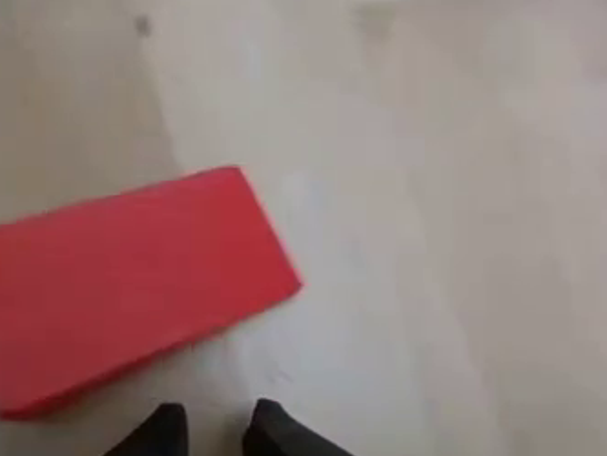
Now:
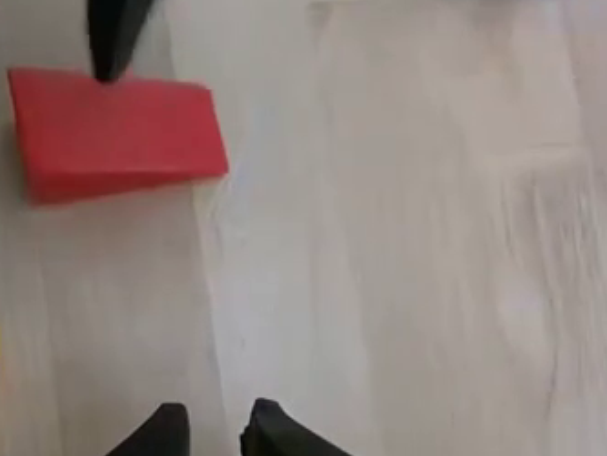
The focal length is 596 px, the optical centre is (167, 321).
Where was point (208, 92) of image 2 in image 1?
[238, 171]
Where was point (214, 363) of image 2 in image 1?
out of view
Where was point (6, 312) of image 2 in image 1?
out of view
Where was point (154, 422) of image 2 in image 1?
on the gripper
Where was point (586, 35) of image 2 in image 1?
out of view
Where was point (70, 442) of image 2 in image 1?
out of view
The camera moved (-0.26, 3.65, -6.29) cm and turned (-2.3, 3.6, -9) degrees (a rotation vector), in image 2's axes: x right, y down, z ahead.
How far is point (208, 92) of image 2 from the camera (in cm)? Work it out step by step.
In image 1: (238, 171)
Lens distortion: small
Without the rotation = (238, 171) rotated by (2.3, -3.6, 9) degrees = (225, 157)
Disparity in y = 157 - 92 = 65 px
Pixels from centre = 157 - 321 = -164 px
Depth = (focal length · move down - pixels from centre · move ahead) / disparity = (596 · 3.65 - (-164) · (-6.29)) / 65 = (2175.4 - 1031.56) / 65 = 1143.84 / 65 = 17.6 cm
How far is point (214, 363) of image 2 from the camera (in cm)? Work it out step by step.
In image 1: out of view, so can't triangulate
Depth by eye ≈ 17.4 cm
